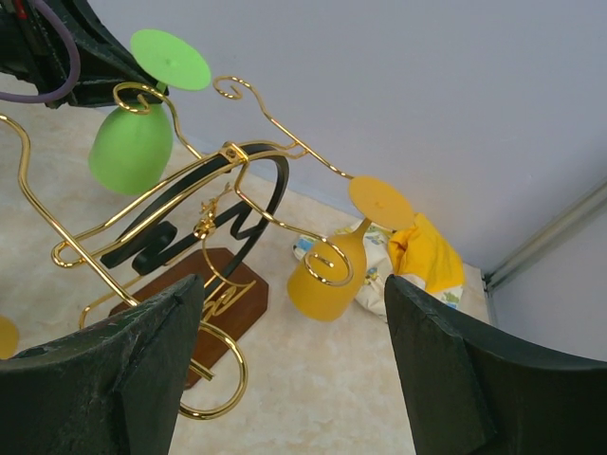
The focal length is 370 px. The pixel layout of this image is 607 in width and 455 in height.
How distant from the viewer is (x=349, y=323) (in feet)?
1.890

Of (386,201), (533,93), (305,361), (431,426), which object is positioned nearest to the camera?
(431,426)

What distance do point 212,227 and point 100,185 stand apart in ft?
1.129

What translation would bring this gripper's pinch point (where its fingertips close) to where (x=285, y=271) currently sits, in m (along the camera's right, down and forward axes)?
(-0.026, 0.045, 0.448)

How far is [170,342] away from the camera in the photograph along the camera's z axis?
0.359 ft

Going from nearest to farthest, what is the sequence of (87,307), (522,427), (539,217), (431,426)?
(522,427), (431,426), (87,307), (539,217)

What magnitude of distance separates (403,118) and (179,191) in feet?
1.566

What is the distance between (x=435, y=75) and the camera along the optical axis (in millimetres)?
567

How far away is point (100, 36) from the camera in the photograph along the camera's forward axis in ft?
1.109

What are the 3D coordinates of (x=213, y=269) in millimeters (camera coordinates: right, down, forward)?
(-119, 52, 494)

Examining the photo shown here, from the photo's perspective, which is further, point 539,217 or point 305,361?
point 539,217

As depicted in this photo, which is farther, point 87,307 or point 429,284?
point 429,284

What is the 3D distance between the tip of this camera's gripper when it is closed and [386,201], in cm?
25.0

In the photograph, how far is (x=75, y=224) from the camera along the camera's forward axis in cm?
52.2

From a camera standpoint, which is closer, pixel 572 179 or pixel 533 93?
pixel 533 93

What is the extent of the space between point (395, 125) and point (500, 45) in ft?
0.606

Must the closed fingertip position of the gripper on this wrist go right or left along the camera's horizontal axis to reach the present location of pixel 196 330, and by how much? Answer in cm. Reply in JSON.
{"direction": "left", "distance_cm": 3.7}

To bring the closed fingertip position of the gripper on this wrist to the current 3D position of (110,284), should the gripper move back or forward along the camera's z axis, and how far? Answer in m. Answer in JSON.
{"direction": "forward", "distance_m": 0.055}

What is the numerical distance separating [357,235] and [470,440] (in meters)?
0.335

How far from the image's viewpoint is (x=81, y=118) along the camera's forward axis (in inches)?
26.00

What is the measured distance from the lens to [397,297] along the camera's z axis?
0.129 metres

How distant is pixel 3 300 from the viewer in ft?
1.404

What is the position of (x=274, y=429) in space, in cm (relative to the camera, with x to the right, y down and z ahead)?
(-3.4, 23.7, 43.9)

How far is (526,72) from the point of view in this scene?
53.8cm

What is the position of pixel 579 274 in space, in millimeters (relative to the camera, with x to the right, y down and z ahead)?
(461, 73, 613)

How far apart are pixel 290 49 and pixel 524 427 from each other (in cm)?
61.6

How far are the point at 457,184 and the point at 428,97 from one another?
0.590ft
